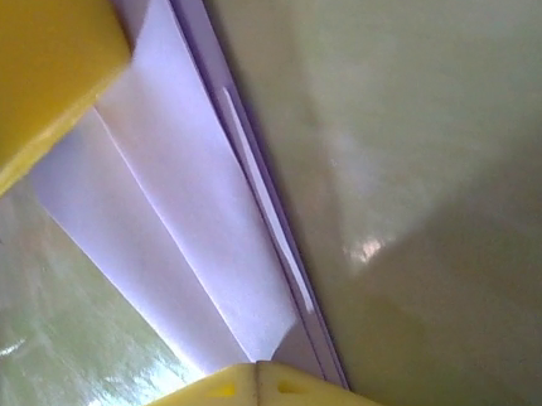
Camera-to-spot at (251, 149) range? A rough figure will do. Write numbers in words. eight centimetres
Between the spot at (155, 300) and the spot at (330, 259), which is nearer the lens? the spot at (330, 259)
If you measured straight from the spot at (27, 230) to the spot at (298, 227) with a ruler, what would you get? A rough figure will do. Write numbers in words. thirteen centimetres
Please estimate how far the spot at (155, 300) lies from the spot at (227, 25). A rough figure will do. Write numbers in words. seven centimetres
